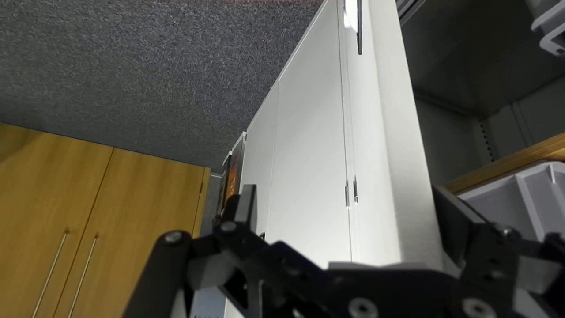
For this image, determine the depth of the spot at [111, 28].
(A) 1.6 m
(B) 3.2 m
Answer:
(A) 1.6 m
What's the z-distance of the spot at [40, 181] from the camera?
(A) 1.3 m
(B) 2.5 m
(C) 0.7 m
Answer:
(B) 2.5 m
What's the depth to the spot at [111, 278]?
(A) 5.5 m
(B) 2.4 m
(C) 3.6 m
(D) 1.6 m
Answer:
(B) 2.4 m
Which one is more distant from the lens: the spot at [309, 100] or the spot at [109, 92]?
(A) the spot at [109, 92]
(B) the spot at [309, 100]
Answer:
(A) the spot at [109, 92]
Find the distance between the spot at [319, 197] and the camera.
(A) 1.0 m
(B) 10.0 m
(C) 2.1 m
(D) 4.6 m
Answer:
(A) 1.0 m
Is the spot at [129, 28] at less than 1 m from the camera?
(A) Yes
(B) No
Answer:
(B) No
